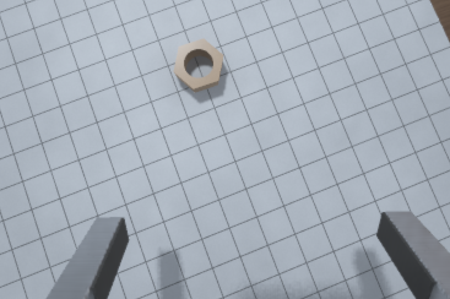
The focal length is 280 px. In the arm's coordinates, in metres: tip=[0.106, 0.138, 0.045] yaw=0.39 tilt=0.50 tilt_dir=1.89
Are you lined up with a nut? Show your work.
Nut: pixel (191, 53)
Going straight down, the gripper lands at: (238, 192)
Offset right in the image ≈ -0.025 m
Offset up in the image ≈ 0.082 m
Image right, in the arm's axes = (cos(yaw), sin(yaw)) = (cos(0.39), sin(0.39)) = (0.925, 0.380)
Image up, in the arm's axes = (-sin(yaw), cos(yaw)) = (-0.380, 0.925)
Move = offset right × image right + offset up × image up = -0.025 × (0.925, 0.380) + 0.082 × (-0.380, 0.925) = (-0.054, 0.066) m
Goal = tip + move = (0.106, 0.138) + (-0.054, 0.066) = (0.052, 0.204) m
Length of the move = √((-0.054)² + 0.066²) = 0.085 m
Lined up (within 0.02 m)? 0.085 ≥ 0.02, so no
